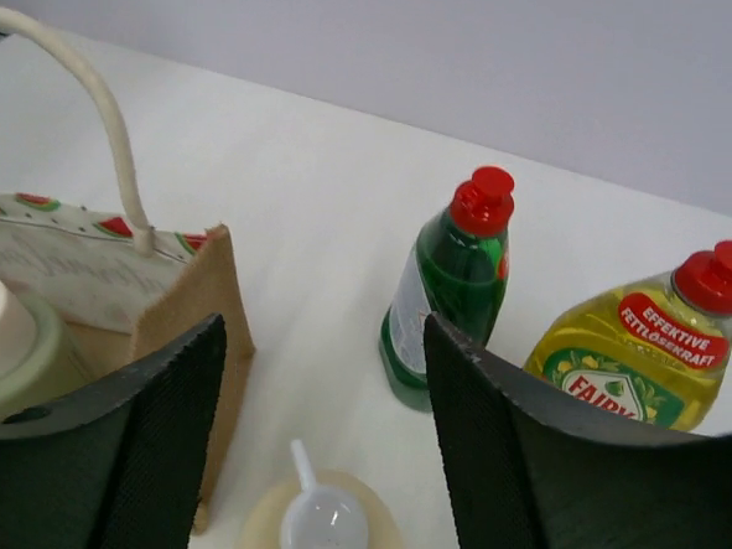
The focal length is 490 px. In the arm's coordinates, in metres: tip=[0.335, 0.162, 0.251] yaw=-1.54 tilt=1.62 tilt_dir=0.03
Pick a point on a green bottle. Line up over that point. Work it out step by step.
Green bottle: pixel (455, 273)
Spot straight below the gripper: (310, 524)
Offset right in the image ~ 0.073 m
Offset up in the image ~ 0.084 m
Image right, in the arm's axes = (cos(yaw), sin(yaw)) = (cos(-1.54), sin(-1.54)) = (0.031, -1.000)
Image up, in the arm's axes = (-sin(yaw), cos(yaw)) = (1.000, 0.031)
Move = offset right * image right + offset up * image up = 0.073 * (0.031, -1.000) + 0.084 * (1.000, 0.031) = (0.086, -0.070) m
Target = tip + move = (0.335, 0.162) + (0.086, -0.070) = (0.421, 0.092) m
Distance to move = sqrt(0.086**2 + (-0.070)**2) = 0.111 m
Already lined up (within 0.02 m)? 0.111 >= 0.02, so no
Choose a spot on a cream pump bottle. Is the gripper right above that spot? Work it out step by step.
Cream pump bottle: pixel (9, 357)
Spot straight below the gripper: (310, 524)
Offset right in the image ~ -0.150 m
Offset up in the image ~ 0.037 m
Image right, in the arm's axes = (cos(yaw), sin(yaw)) = (cos(-1.54), sin(-1.54)) = (0.031, -1.000)
Image up, in the arm's axes = (-sin(yaw), cos(yaw)) = (1.000, 0.031)
Move = offset right * image right + offset up * image up = -0.150 * (0.031, -1.000) + 0.037 * (1.000, 0.031) = (0.032, 0.151) m
Target = tip + move = (0.335, 0.162) + (0.032, 0.151) = (0.367, 0.313) m
Distance to move = sqrt(0.032**2 + 0.151**2) = 0.154 m
Lined up (within 0.02 m)? 0.154 >= 0.02, so no
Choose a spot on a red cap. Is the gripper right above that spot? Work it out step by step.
Red cap: pixel (482, 205)
Spot straight below the gripper: (310, 524)
Offset right in the image ~ 0.077 m
Offset up in the image ~ 0.091 m
Image right, in the arm's axes = (cos(yaw), sin(yaw)) = (cos(-1.54), sin(-1.54)) = (0.031, -1.000)
Image up, in the arm's axes = (-sin(yaw), cos(yaw)) = (1.000, 0.031)
Move = offset right * image right + offset up * image up = 0.077 * (0.031, -1.000) + 0.091 * (1.000, 0.031) = (0.093, -0.074) m
Target = tip + move = (0.335, 0.162) + (0.093, -0.074) = (0.428, 0.088) m
Distance to move = sqrt(0.093**2 + (-0.074)**2) = 0.119 m
Lined up (within 0.02 m)? 0.119 >= 0.02, so no
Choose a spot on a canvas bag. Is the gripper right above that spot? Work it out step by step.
Canvas bag: pixel (130, 285)
Spot straight below the gripper: (310, 524)
Offset right in the image ~ -0.130 m
Offset up in the image ~ 0.128 m
Image right, in the arm's axes = (cos(yaw), sin(yaw)) = (cos(-1.54), sin(-1.54)) = (0.031, -1.000)
Image up, in the arm's axes = (-sin(yaw), cos(yaw)) = (1.000, 0.031)
Move = offset right * image right + offset up * image up = -0.130 * (0.031, -1.000) + 0.128 * (1.000, 0.031) = (0.124, 0.134) m
Target = tip + move = (0.335, 0.162) + (0.124, 0.134) = (0.459, 0.296) m
Distance to move = sqrt(0.124**2 + 0.134**2) = 0.183 m
Lined up (within 0.02 m)? 0.183 >= 0.02, so no
